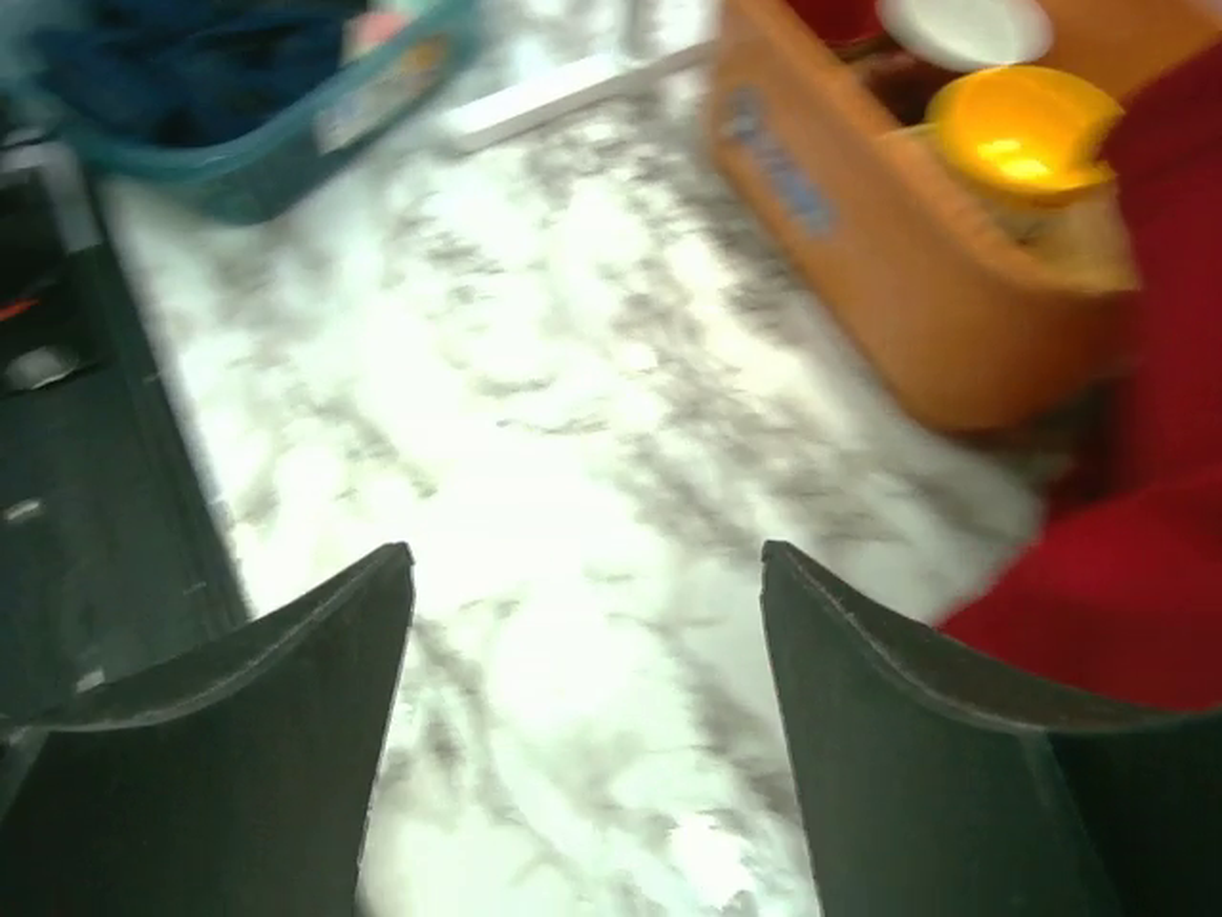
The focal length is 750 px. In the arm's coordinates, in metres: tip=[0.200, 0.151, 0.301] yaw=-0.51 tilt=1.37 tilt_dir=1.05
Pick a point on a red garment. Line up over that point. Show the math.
Red garment: pixel (1110, 606)
Spot straight below the gripper: (563, 756)
Error right in the image ≈ 0.129 m
Error up in the image ≈ 0.001 m
Image right, in the arm's axes = (cos(yaw), sin(yaw)) = (cos(-0.51), sin(-0.51)) = (0.873, -0.488)
Image up, in the arm's axes = (-sin(yaw), cos(yaw)) = (0.488, 0.873)
Move = error right × image right + error up × image up = 0.129 × (0.873, -0.488) + 0.001 × (0.488, 0.873) = (0.113, -0.062) m
New position = tip + move = (0.200, 0.151) + (0.113, -0.062) = (0.313, 0.089) m
Distance to move = √(0.113² + (-0.062)²) = 0.129 m
Lined up to begin with (within 0.02 m)? 0.129 ≥ 0.02, so no
